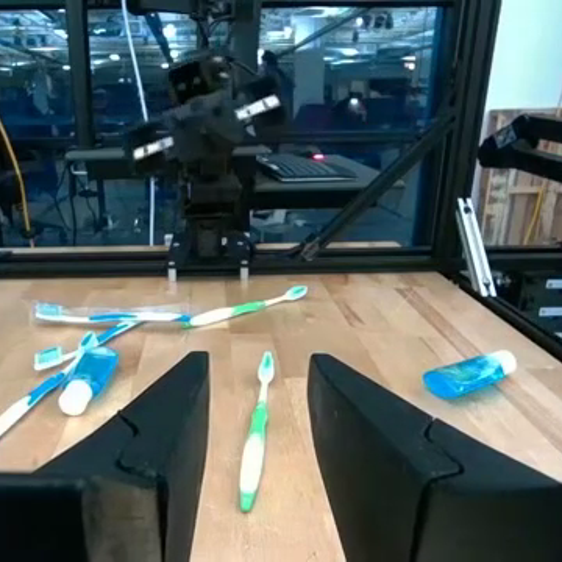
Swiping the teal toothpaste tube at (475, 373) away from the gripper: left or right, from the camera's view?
right

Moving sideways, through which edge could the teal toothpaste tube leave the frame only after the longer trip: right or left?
left

